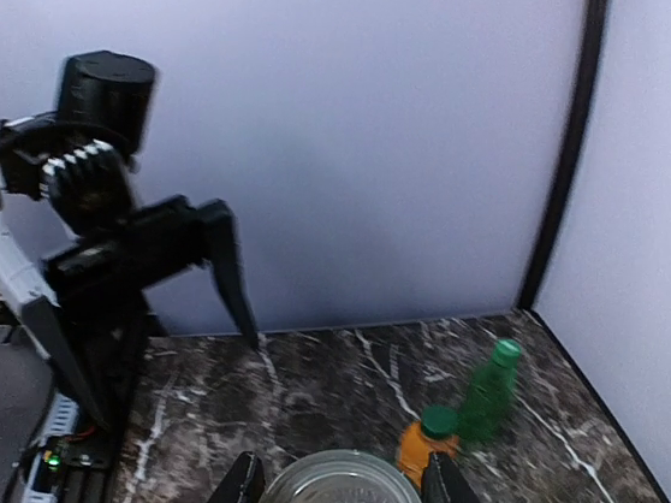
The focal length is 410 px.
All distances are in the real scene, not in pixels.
For the log: distance between the spot at pixel (425, 203) and the spot at pixel (553, 359)?
13.8 inches.
Work out which of the spot at pixel (425, 203) and the spot at pixel (477, 9) is closer to the camera.
The spot at pixel (477, 9).
Out of the spot at pixel (553, 359) and the spot at pixel (617, 471), which is closer in?
The spot at pixel (617, 471).
Can you measure the spot at pixel (322, 414) to the spot at pixel (617, 471)?
17.0 inches.
Q: distance between the spot at pixel (415, 217) and the spot at pixel (30, 341)?
28.0 inches.
